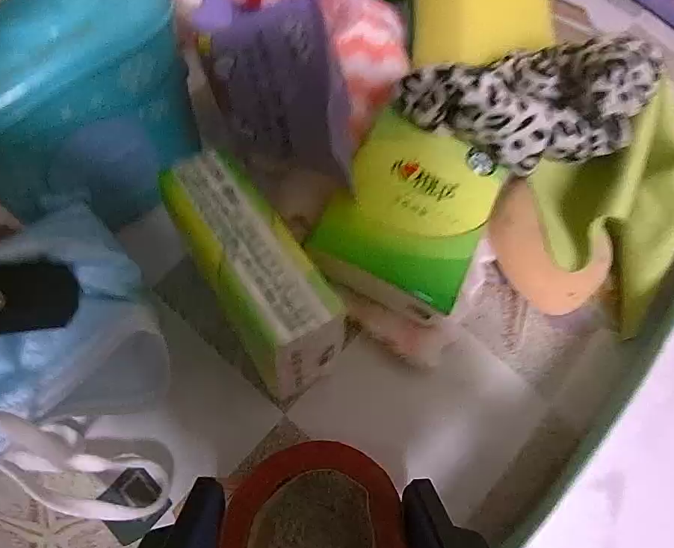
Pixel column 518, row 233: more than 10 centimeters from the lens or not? Yes
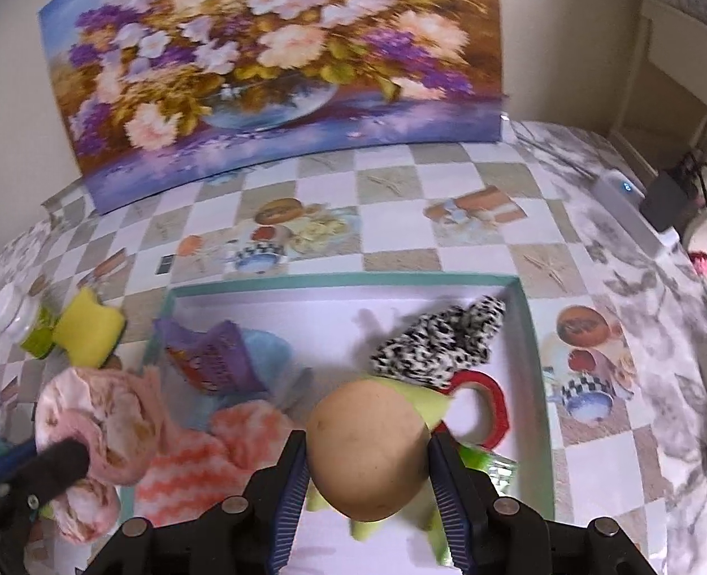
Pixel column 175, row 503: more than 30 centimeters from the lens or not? No
